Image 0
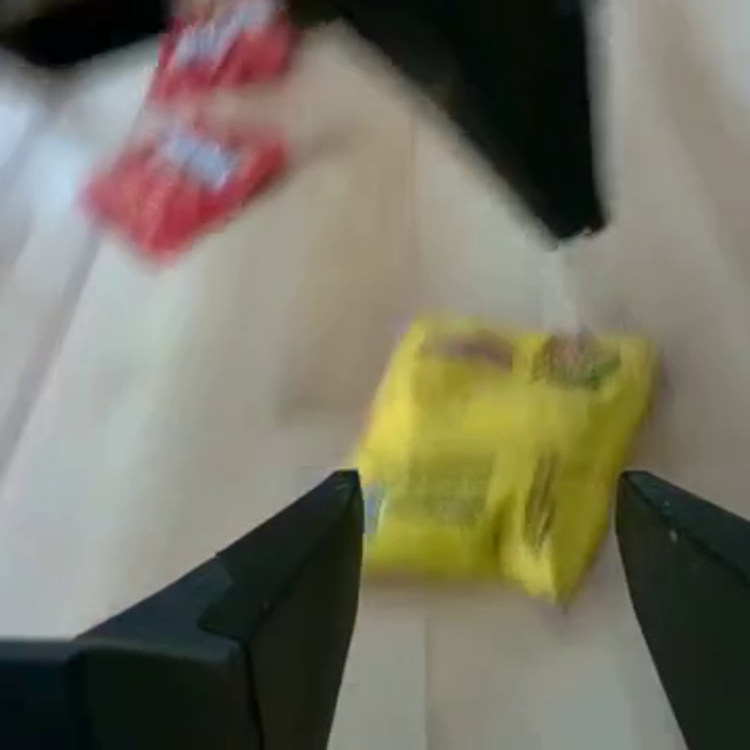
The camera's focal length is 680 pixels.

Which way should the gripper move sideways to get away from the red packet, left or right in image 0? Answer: Right.
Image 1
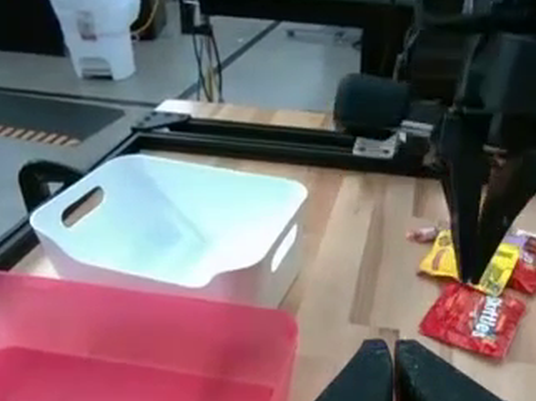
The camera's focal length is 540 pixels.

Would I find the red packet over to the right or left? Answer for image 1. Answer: Right.
